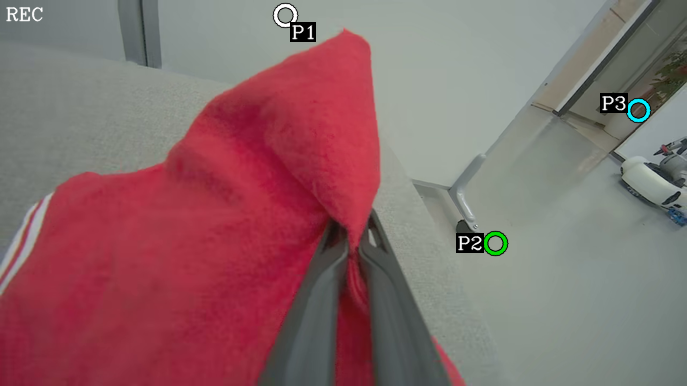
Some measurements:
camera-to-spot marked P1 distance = 57.4 centimetres
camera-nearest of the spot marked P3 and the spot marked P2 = the spot marked P2
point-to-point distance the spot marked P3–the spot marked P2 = 376.1 centimetres
